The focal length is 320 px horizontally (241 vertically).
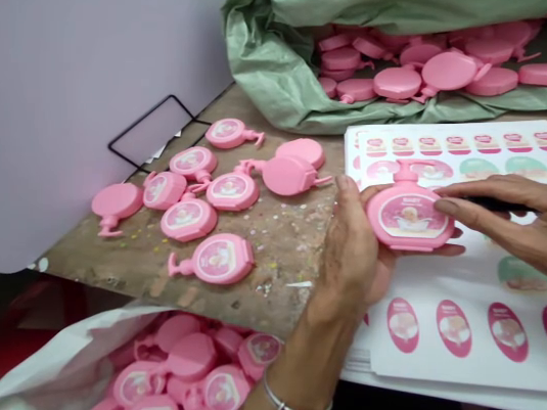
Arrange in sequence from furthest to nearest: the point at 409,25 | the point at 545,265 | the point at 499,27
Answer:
the point at 499,27
the point at 409,25
the point at 545,265

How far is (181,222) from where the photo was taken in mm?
419

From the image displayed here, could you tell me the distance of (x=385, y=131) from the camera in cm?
40.8

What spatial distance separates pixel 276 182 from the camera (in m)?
0.405

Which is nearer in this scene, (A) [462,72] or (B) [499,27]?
(A) [462,72]

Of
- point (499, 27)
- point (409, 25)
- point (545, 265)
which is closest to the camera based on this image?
point (545, 265)

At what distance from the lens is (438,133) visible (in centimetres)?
39.0

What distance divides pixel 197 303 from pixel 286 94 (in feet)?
1.165

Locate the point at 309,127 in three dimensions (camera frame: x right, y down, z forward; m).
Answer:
(0.052, -0.148, 0.436)

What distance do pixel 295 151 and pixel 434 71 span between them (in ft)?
0.786

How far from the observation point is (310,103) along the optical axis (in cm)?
41.8

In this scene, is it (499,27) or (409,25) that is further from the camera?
(499,27)

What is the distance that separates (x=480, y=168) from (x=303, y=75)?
285 millimetres

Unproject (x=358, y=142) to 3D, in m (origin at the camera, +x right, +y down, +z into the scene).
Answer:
(0.114, -0.110, 0.409)

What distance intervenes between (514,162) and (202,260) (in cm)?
38.2

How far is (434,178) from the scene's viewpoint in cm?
36.4

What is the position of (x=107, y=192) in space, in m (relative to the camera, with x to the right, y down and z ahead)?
(-0.238, -0.028, 0.480)

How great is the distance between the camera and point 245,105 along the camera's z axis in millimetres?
538

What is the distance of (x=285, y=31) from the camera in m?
0.435

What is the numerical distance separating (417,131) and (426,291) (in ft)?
0.810

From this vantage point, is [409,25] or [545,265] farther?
[409,25]

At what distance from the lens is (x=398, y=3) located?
0.327m

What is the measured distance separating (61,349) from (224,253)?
288 millimetres
